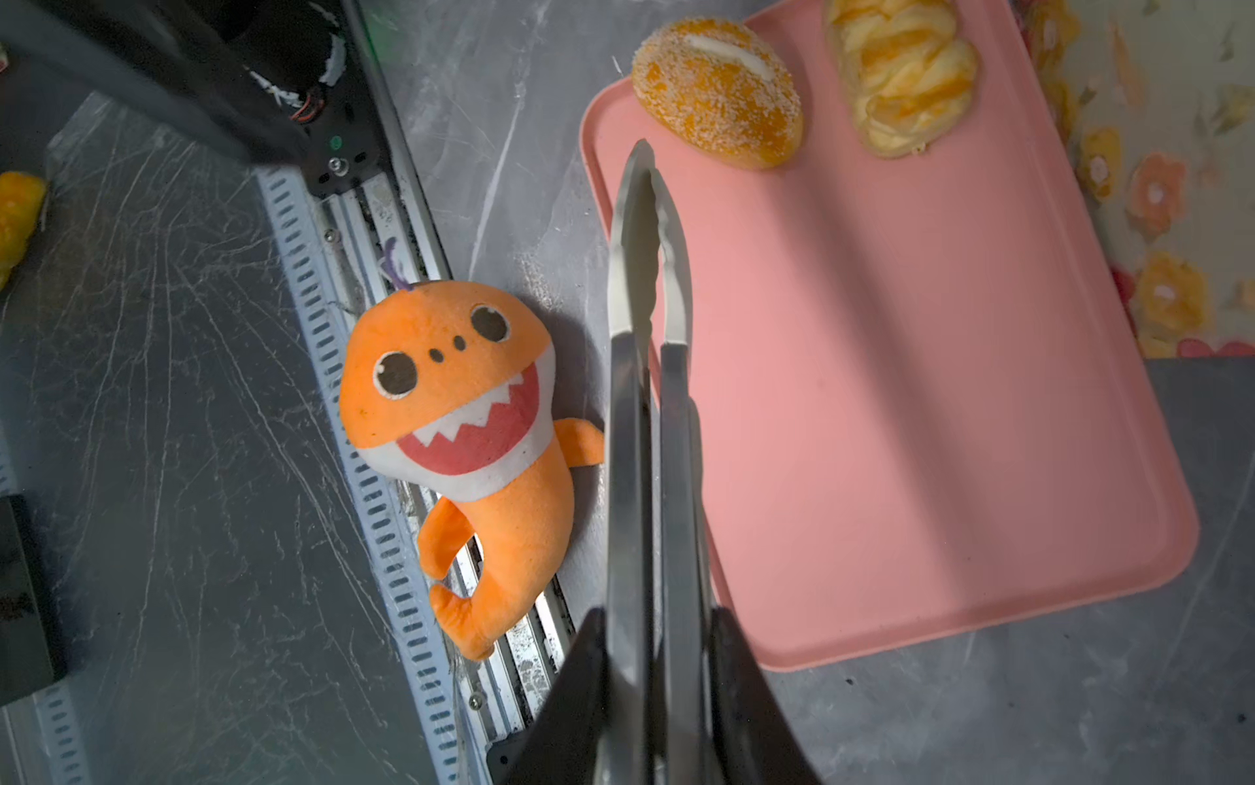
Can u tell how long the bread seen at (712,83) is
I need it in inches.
Approximately 4.2 inches.
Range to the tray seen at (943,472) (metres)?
0.273 metres.
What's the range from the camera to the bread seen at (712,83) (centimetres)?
Its depth is about 24.6 centimetres.
